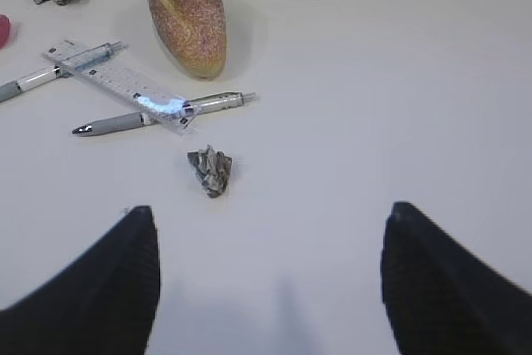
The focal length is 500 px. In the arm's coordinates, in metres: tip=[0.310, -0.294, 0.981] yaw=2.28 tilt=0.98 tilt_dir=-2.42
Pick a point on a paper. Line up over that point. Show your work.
Paper: pixel (212, 170)
Spot straight below the gripper: (267, 342)
Error right in the image: about -0.039 m
Error up in the image: about 0.113 m
Image right, in the arm's axes = (cos(yaw), sin(yaw)) = (cos(2.28), sin(2.28)) = (-0.651, 0.759)
Image up, in the arm's axes = (-sin(yaw), cos(yaw)) = (-0.759, -0.651)
Move = error right * image right + error up * image up = -0.039 * (-0.651, 0.759) + 0.113 * (-0.759, -0.651) = (-0.060, -0.103) m
Goal = tip + move = (0.310, -0.294) + (-0.060, -0.103) = (0.250, -0.397) m
Length of the move = sqrt((-0.060)^2 + (-0.103)^2) = 0.119 m
Already lined up (within 0.02 m)? 0.119 >= 0.02, so no
